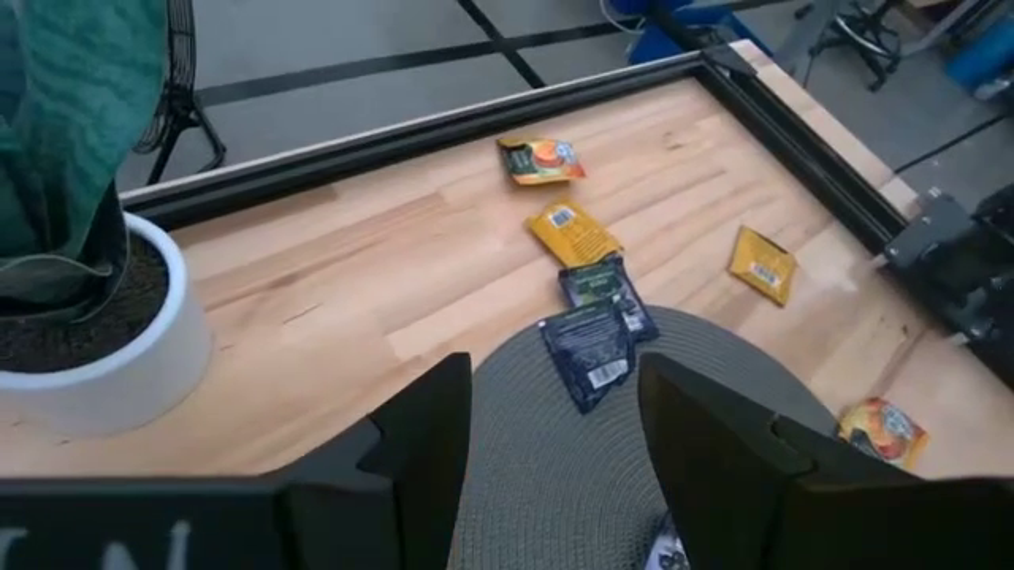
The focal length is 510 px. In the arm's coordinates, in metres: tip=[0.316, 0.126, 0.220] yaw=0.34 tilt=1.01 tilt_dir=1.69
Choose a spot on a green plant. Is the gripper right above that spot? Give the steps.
Green plant: at (83, 48)
Where the gripper would land: (396, 548)
Gap right in the picture ≈ -0.146 m
Gap up in the picture ≈ 0.115 m
Picture right, in the arm's axes = (cos(yaw), sin(yaw)) = (cos(0.34), sin(0.34)) = (0.943, 0.333)
Picture up, in the arm's axes = (-sin(yaw), cos(yaw)) = (-0.333, 0.943)
Move = gap right × picture right + gap up × picture up = -0.146 × (0.943, 0.333) + 0.115 × (-0.333, 0.943) = (-0.176, 0.060) m
Target = tip + move = (0.316, 0.126) + (-0.176, 0.060) = (0.140, 0.186) m
Length of the move = √((-0.176)² + 0.060²) = 0.186 m
Lined up (within 0.02 m)? 0.186 ≥ 0.02, so no
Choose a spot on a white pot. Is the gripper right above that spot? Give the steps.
White pot: at (100, 398)
Where the gripper would land: (396, 548)
Gap right in the picture ≈ -0.150 m
Gap up in the picture ≈ 0.048 m
Picture right, in the arm's axes = (cos(yaw), sin(yaw)) = (cos(0.34), sin(0.34)) = (0.943, 0.333)
Picture up, in the arm's axes = (-sin(yaw), cos(yaw)) = (-0.333, 0.943)
Move = gap right × picture right + gap up × picture up = -0.150 × (0.943, 0.333) + 0.048 × (-0.333, 0.943) = (-0.157, -0.005) m
Target = tip + move = (0.316, 0.126) + (-0.157, -0.005) = (0.159, 0.121) m
Length of the move = √((-0.157)² + (-0.005)²) = 0.157 m
Lined up (within 0.02 m)? 0.157 ≥ 0.02, so no
